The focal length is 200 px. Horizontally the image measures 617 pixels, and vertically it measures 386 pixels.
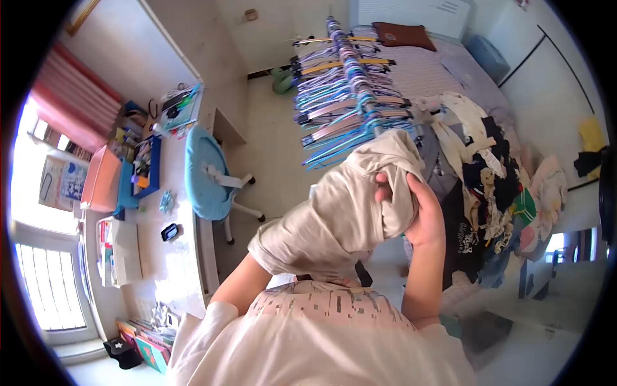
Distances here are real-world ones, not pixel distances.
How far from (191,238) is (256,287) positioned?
1.744 ft

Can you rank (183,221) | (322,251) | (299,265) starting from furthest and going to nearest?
(183,221)
(299,265)
(322,251)

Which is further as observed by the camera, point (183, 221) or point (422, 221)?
point (183, 221)

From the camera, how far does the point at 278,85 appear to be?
1433mm

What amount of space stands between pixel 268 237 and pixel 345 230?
0.120m

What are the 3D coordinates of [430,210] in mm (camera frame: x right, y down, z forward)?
(163, 22, 242)

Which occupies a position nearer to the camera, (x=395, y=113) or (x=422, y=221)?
(x=422, y=221)

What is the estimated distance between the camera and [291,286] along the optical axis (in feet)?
1.227

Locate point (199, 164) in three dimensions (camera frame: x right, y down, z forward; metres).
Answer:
(-0.437, -0.117, 0.660)

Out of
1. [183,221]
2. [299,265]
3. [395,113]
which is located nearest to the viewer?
[299,265]

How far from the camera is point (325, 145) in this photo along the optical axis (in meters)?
0.606

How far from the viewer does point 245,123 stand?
1.423 m

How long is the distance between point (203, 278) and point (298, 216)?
2.186 feet

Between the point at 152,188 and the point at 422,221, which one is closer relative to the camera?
the point at 422,221

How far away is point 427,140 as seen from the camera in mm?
787

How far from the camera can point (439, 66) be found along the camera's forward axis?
0.945 metres

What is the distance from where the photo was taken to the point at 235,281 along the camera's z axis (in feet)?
1.051

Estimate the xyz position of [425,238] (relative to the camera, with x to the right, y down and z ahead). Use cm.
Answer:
(16.8, 6.5, 25.8)

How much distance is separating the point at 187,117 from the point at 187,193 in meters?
0.441

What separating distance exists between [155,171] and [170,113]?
31.0cm

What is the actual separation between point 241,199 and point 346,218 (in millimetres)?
1292

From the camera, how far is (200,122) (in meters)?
0.781

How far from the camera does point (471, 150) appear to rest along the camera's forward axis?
661mm
